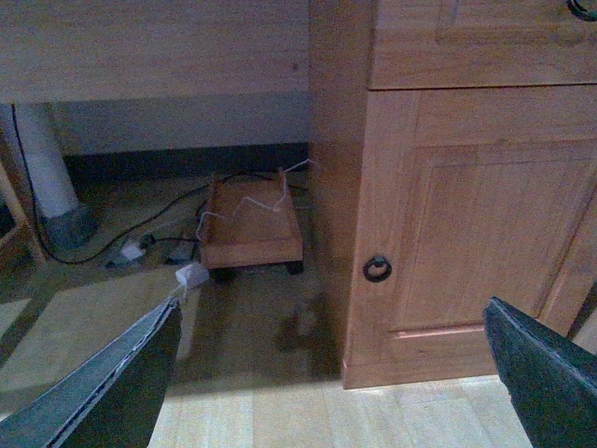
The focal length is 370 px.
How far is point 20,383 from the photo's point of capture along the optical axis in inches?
27.74

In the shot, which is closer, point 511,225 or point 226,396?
point 511,225

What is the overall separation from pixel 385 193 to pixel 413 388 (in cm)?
42.4

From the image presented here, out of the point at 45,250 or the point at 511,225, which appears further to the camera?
the point at 45,250

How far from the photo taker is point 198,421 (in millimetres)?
640

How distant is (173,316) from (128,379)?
0.022m

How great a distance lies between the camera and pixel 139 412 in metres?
0.079

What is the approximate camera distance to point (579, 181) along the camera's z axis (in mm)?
480

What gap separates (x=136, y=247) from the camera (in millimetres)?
1090

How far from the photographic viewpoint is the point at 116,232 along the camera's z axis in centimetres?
120.7

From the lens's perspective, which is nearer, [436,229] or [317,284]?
[436,229]

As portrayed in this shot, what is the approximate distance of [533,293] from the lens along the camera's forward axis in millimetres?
575

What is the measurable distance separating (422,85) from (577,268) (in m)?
0.395

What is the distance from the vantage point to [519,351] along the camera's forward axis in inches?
3.40

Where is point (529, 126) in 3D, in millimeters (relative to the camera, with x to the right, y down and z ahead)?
(269, -119, 430)

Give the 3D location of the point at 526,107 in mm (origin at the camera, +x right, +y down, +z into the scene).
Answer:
(260, -138, 420)

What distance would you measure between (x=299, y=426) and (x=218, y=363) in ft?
0.690
